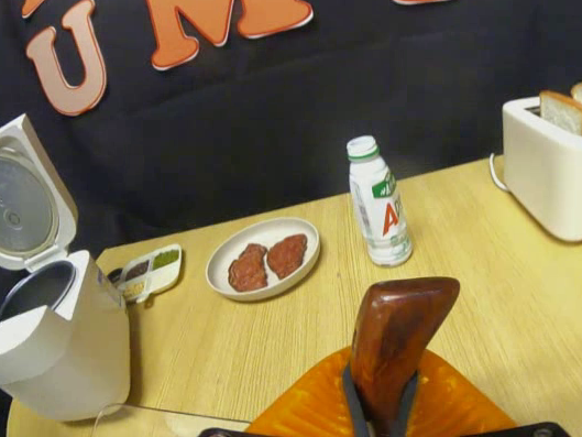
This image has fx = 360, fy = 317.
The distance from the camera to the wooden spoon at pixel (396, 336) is 9.5 cm.
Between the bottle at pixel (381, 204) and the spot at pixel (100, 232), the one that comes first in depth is the bottle at pixel (381, 204).
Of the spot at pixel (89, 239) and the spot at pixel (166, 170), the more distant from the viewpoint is the spot at pixel (89, 239).
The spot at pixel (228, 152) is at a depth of 73.8 cm.
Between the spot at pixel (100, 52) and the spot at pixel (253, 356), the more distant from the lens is the spot at pixel (100, 52).
